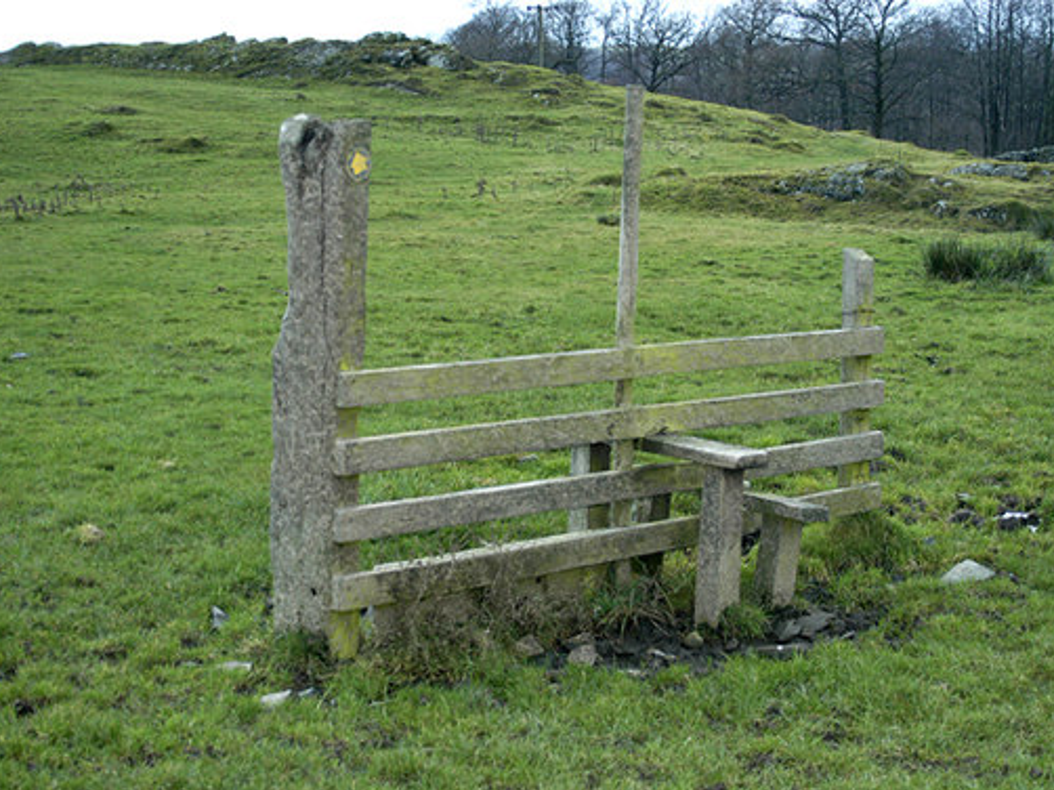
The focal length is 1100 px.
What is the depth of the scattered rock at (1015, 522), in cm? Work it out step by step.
Endpoints: (996, 520), (1040, 521)
Physical span ≈ 34.7 cm
Span in pixels = sqrt((1040 - 996)^2 + (521 - 520)^2) = 44 px
Distance = focal length * physical span / span in pixels = 1100 * 34.7 / 44 = 867.5 cm
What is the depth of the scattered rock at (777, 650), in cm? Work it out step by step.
Endpoints: (749, 652), (810, 649)
Physical span ≈ 35.3 cm
Span in pixels = sqrt((810 - 749)^2 + (652 - 649)^2) = 61 px
Distance = focal length * physical span / span in pixels = 1100 * 35.3 / 61 = 636.6 cm
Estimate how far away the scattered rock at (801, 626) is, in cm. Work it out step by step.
Endpoints: (776, 638), (835, 618)
Physical span ≈ 38.8 cm
Span in pixels = sqrt((835 - 776)^2 + (638 - 618)^2) = 62 px
Distance = focal length * physical span / span in pixels = 1100 * 38.8 / 62 = 688.4 cm
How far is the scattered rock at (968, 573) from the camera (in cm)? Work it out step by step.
Endpoints: (940, 578), (995, 572)
Physical span ≈ 38.3 cm
Span in pixels = sqrt((995 - 940)^2 + (578 - 572)^2) = 55 px
Distance = focal length * physical span / span in pixels = 1100 * 38.3 / 55 = 766.0 cm
